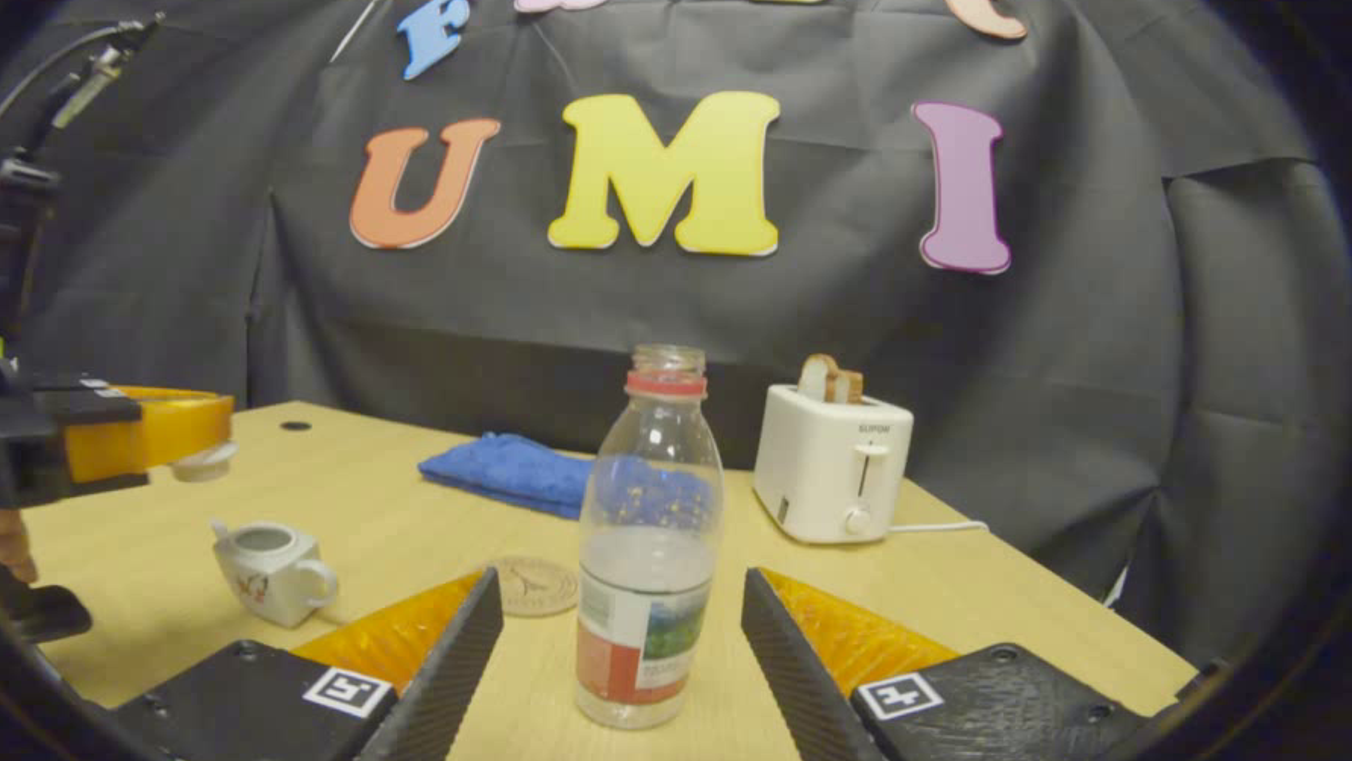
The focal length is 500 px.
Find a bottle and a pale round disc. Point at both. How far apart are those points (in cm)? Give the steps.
Bottle: at (650, 510), depth ≈ 19.3 cm
Pale round disc: at (537, 582), depth ≈ 37.4 cm
Gap in the image plane ≈ 14.2 cm
Depth gap = 37.4 - 19.3 = 18.1 cm
Total distance = √(gap in the image plane² + depth gap²) = √(14.2² + 18.1²) = 23.0 cm
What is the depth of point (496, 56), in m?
0.75
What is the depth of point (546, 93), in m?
0.75
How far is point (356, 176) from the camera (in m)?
0.83
